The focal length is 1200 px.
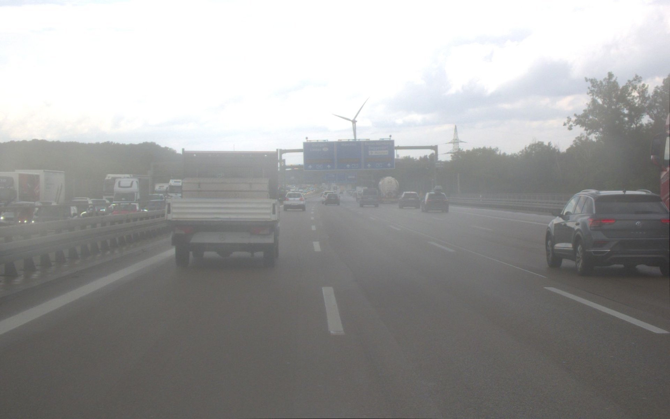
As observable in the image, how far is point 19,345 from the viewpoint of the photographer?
37.8ft

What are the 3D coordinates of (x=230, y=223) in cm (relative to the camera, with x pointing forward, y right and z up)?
(2092, -179, -32)

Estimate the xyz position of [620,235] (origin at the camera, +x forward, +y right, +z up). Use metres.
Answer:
(19.46, 4.69, -0.48)

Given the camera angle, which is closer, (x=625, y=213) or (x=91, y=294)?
(x=91, y=294)

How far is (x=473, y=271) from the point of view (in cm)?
2190

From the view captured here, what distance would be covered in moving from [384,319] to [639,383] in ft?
15.3

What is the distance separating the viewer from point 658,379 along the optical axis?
374 inches

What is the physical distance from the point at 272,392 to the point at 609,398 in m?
2.47

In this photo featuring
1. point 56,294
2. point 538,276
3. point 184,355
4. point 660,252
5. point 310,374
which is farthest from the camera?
point 538,276

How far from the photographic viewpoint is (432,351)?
11.3m

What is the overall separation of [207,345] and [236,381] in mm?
2402

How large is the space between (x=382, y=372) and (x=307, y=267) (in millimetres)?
12979

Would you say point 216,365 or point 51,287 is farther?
point 51,287

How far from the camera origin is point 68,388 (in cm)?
891

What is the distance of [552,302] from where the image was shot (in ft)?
52.6

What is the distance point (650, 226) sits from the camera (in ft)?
63.7

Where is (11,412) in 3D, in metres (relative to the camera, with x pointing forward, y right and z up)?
(8.01, -2.15, -1.38)

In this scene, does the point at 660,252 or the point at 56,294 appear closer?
the point at 56,294

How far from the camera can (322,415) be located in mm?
7941

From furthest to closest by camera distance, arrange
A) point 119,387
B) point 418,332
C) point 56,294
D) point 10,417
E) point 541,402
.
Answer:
point 56,294 → point 418,332 → point 119,387 → point 541,402 → point 10,417

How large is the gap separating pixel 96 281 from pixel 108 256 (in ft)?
18.9

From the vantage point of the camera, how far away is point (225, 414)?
8.08 m

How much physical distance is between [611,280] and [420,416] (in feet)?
40.8
